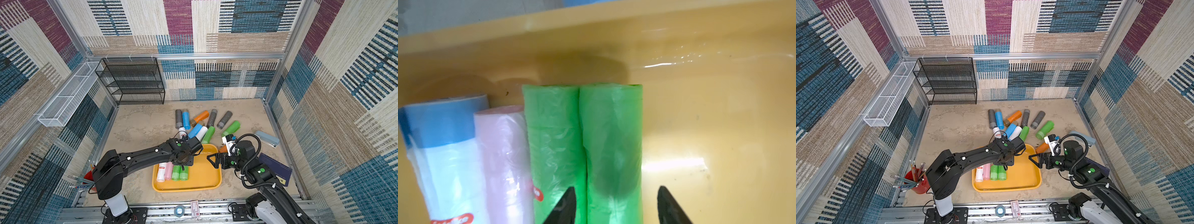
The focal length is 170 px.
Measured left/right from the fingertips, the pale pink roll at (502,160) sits 8.2 cm to the left.
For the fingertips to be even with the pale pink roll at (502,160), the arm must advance 2.6 cm.
